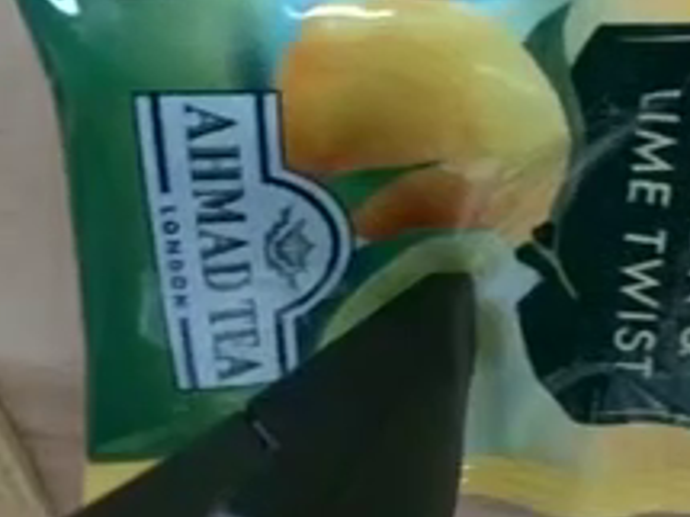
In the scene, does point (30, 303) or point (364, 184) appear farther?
point (30, 303)

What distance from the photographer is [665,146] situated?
0.297 feet

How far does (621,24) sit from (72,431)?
73mm

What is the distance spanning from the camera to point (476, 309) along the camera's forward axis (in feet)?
0.330

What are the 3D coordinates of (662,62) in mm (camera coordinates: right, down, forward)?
(28, -17, 87)

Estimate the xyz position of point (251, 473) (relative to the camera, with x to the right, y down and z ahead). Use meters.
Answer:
(-0.005, 0.013, 0.070)

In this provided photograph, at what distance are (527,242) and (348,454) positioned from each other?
32 mm

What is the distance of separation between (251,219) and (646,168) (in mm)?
36

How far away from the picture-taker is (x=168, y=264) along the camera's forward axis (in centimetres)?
10.2

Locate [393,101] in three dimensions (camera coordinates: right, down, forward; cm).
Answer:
(0.4, -1.4, 9.2)

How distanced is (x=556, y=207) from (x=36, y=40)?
0.048 metres

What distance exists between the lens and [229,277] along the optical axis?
101mm

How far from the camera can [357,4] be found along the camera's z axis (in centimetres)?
9.0

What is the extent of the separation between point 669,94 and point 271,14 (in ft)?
0.115

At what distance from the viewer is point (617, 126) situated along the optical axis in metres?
0.090

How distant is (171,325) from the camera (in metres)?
0.104

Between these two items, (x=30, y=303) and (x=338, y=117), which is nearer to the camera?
(x=338, y=117)

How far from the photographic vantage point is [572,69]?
0.291 feet

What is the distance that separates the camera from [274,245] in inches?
3.89

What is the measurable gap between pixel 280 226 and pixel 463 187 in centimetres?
1.7

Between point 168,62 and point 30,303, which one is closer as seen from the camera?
point 168,62
